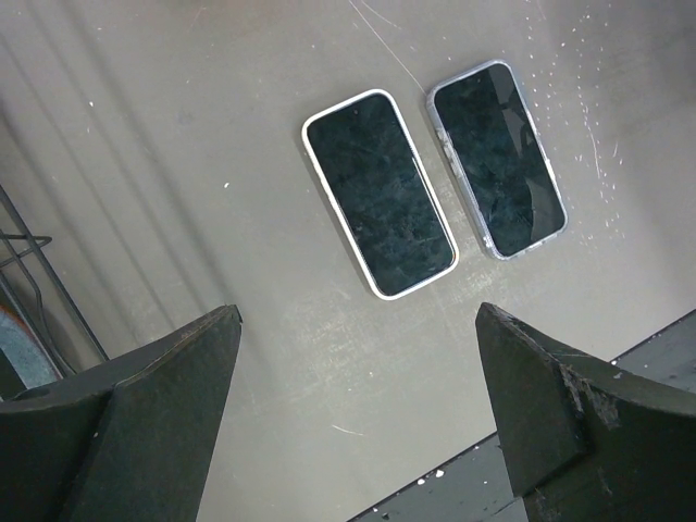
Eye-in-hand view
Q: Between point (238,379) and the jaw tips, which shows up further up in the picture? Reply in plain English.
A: The jaw tips are further up in the picture.
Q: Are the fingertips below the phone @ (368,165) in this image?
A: Yes.
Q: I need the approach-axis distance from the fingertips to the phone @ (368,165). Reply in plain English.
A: Roughly 17.9 cm ahead of the tips.
